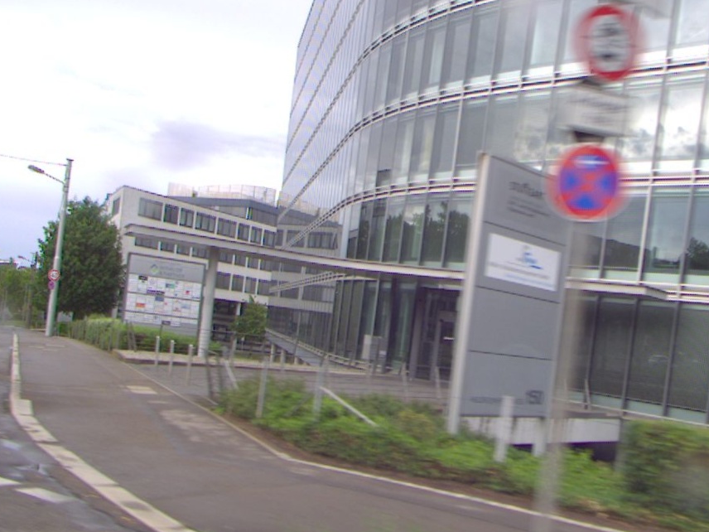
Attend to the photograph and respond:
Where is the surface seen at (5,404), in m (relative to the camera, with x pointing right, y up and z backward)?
(-5.32, -2.08, -12.93)

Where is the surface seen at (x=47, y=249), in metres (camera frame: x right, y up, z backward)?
(-23.05, 0.95, -64.84)

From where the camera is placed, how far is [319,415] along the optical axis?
32.6 ft

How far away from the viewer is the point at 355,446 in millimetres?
9396

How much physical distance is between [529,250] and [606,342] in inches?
553

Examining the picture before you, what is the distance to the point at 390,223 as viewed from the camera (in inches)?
1426

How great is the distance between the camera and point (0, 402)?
13.3m

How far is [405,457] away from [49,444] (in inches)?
163

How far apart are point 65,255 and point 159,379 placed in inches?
1884

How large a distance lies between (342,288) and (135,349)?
14.5 m

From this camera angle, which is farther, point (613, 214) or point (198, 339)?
point (198, 339)

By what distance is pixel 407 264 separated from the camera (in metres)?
34.6

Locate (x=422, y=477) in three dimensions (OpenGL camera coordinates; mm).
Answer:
(767, -2271, -8900)

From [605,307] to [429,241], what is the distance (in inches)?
352

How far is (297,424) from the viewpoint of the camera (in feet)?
34.3

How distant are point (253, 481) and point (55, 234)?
61.3m

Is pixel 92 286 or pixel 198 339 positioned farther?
pixel 92 286

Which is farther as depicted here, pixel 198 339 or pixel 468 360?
pixel 198 339

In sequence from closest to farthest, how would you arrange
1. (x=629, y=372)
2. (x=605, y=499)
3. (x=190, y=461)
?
(x=605, y=499) → (x=190, y=461) → (x=629, y=372)

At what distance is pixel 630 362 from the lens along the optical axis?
25779 mm

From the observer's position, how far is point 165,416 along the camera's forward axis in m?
12.8

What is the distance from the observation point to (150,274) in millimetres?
34357

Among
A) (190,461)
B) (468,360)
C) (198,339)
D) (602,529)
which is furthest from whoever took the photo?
(198,339)
